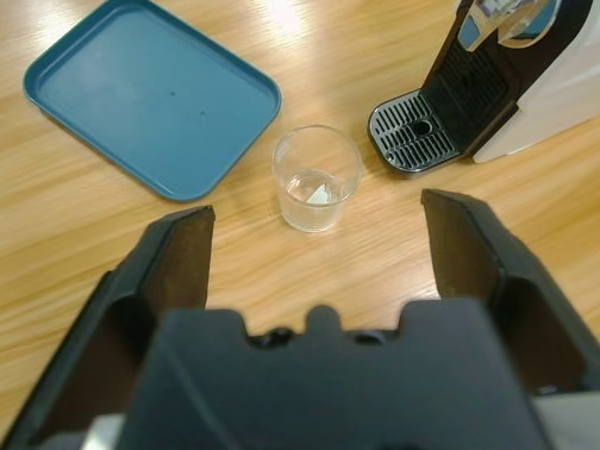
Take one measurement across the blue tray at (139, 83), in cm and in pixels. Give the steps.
Physical size ≈ 17.3 cm
Edge pixels: (107, 156), (195, 30)
Size in the image = sqrt((195 - 107)^2 + (156 - 30)^2) = 154 px
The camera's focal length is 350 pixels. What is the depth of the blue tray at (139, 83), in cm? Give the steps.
Distance = focal length * physical size / size in the image = 350 * 17.3 / 154 = 39.3 cm
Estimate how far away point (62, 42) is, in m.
0.376
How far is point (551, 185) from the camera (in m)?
0.378
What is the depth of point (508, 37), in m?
0.240
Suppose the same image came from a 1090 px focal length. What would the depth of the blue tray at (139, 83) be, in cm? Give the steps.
Distance = focal length * physical size / size in the image = 1090 * 17.3 / 154 = 122.4 cm
